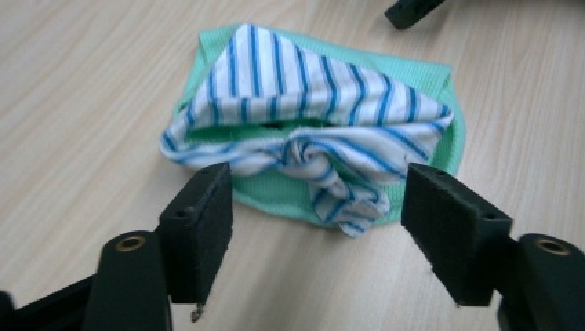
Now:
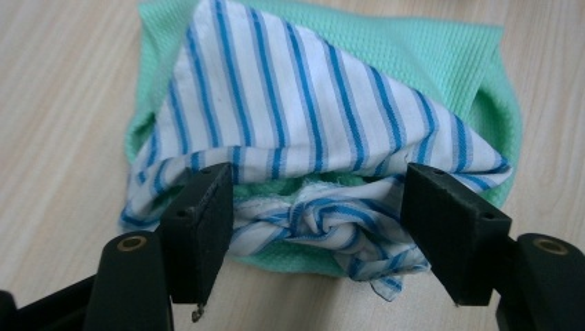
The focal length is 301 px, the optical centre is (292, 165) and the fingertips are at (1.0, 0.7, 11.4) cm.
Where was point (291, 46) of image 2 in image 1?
[297, 55]
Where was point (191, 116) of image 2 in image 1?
[220, 91]
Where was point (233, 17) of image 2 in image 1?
[261, 36]
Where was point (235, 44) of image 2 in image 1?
[259, 51]
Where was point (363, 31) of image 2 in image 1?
[348, 54]
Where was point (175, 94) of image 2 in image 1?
[213, 77]
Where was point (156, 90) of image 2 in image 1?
[201, 83]
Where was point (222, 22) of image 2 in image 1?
[253, 38]
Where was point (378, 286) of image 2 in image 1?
[345, 228]
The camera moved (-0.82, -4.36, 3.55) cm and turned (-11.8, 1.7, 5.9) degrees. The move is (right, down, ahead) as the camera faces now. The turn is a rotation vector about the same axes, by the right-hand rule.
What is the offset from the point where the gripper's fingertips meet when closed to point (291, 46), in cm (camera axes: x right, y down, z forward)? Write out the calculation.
Same point in image 1: (297, 55)
Lens distortion: small
With the camera's turn undone = (297, 55) rotated by (11.8, -1.7, -5.9) degrees = (272, -22)
Parallax in y = -22 − 46 = -68 px
Pixels from centre = -22 − 165 = -187 px
Depth = (focal length × move down − pixels from centre × move ahead) / parallax = (301 × (-4.36) − (-187) × 3.55) / (-68) = (-1312.36 − (-663.85)) / (-68) = -648.51 / (-68) = 9.5 cm
Right of the camera = (x − centre x) × depth / focal length = (291 − 292) × 9.5 / 301 = 0.0 cm
Down from the camera = (y − centre y) × depth / focal length = (46 − 165) × 9.5 / 301 = -3.8 cm
Offset = (right, down, depth) − fingertips = (0.0, -3.8, 9.5) − (1.0, 0.7, 11.4) = (-1.0, -4.5, -1.9) cm
Would the fingertips close on that exact spot? no
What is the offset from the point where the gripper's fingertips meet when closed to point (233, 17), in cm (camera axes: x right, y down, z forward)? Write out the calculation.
Same point in image 1: (261, 36)
Lens distortion: small
With the camera's turn undone = (261, 36) rotated by (11.8, -1.7, -5.9) degrees = (229, -41)
Parallax in y = -41 − 17 = -58 px
Pixels from centre = -41 − 165 = -206 px
Depth = (focal length × move down − pixels from centre × move ahead) / parallax = (301 × (-4.36) − (-206) × 3.55) / (-58) = (-1312.36 − (-731.3)) / (-58) = -581.06 / (-58) = 10.0 cm
Right of the camera = (x − centre x) × depth / focal length = (233 − 292) × 10.0 / 301 = -2.0 cm
Down from the camera = (y − centre y) × depth / focal length = (17 − 165) × 10.0 / 301 = -4.9 cm
Offset = (right, down, depth) − fingertips = (-2.0, -4.9, 10.0) − (1.0, 0.7, 11.4) = (-3.0, -5.6, -1.4) cm
Would the fingertips close on that exact spot? no
